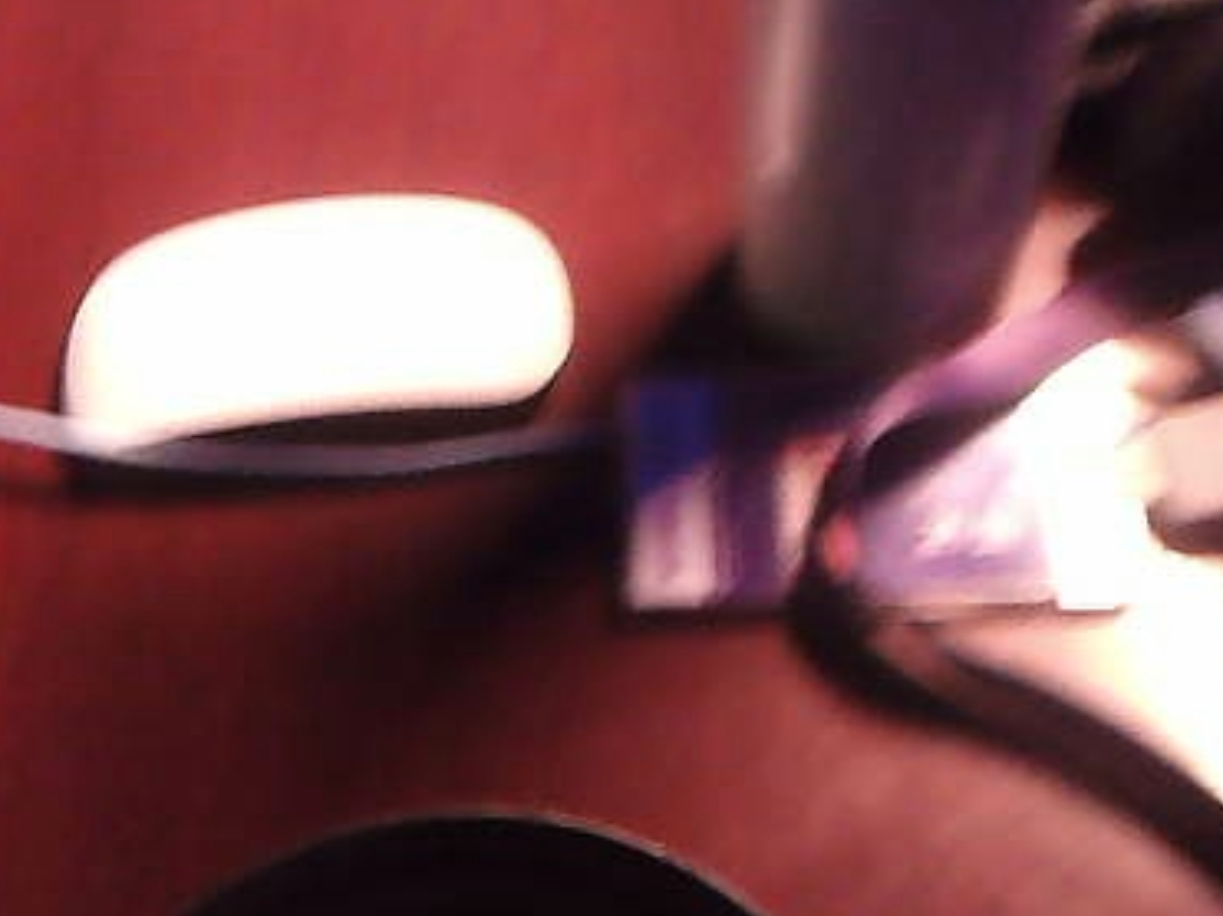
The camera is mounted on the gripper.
I'd like the real length of the white mouse at (304, 308), please. Answer in a sentence.
The longest side of the white mouse at (304, 308) is approximately 4.6 inches.
